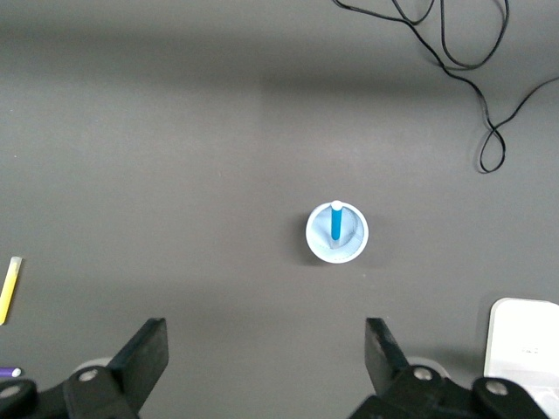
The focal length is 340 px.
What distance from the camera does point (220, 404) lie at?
61.8 cm

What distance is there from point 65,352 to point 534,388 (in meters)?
0.841

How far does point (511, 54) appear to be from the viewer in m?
0.567

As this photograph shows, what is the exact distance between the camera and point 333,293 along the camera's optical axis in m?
0.599

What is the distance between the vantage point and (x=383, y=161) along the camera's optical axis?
1.919 feet

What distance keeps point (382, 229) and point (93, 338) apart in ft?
1.855

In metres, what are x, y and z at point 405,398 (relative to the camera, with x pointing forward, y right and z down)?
(0.094, 0.035, 0.053)

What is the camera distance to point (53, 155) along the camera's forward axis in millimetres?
610

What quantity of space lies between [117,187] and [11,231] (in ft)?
0.720

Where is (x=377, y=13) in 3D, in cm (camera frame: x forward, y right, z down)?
(57.4, 16.4, -33.8)

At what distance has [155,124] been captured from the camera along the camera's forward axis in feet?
1.965

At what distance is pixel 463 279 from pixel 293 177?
1.142ft

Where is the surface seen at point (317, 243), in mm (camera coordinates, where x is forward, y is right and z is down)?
(571, 60, 56)

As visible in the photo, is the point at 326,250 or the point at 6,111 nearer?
the point at 326,250

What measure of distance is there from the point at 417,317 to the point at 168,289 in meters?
0.450

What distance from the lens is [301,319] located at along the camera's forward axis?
60.4 cm

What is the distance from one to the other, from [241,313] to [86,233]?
320mm

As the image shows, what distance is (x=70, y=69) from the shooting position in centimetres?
60.1

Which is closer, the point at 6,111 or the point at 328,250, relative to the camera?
the point at 328,250

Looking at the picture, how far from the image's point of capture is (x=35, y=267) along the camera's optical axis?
621 millimetres
